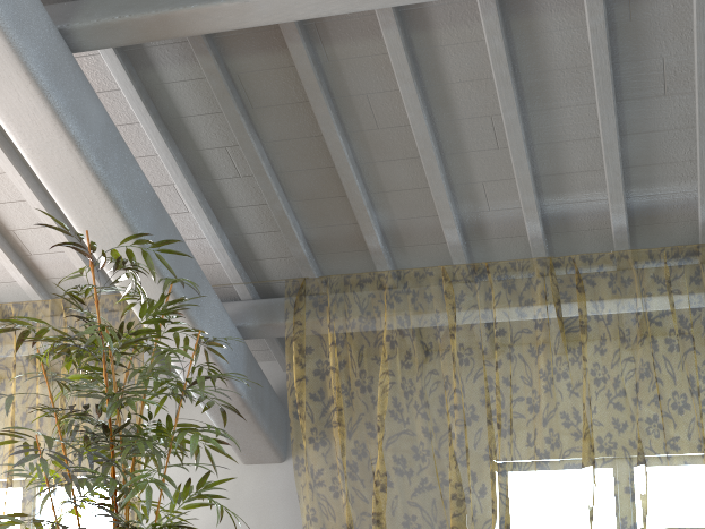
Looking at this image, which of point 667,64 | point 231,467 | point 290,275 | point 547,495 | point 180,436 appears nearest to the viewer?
point 180,436

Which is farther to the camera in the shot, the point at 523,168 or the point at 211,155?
the point at 211,155

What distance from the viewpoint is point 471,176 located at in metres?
4.95

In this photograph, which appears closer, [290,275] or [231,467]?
[290,275]

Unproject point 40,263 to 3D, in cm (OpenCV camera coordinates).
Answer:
(-179, 0, 595)

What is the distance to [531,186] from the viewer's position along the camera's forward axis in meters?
4.86

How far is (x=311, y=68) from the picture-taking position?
453 centimetres

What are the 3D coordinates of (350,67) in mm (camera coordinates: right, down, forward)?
(-6, -878, 4573)

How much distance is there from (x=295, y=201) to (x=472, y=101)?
1.14 meters

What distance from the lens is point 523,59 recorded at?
14.4 feet

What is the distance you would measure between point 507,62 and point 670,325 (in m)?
7.09

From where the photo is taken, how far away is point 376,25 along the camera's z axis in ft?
14.4

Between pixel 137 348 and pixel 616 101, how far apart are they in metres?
2.41

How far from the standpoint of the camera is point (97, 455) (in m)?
4.08

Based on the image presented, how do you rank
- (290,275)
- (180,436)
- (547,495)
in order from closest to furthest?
(180,436), (290,275), (547,495)

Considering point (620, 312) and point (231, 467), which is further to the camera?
point (620, 312)

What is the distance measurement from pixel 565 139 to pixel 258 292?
6.84 ft

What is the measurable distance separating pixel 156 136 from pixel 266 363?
6.31 ft

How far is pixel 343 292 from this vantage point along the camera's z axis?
39.9 feet

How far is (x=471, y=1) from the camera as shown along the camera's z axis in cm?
422

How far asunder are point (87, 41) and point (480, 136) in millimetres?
1776

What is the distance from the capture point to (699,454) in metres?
10.0

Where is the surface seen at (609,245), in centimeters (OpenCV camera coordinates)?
(134, -10, 518)
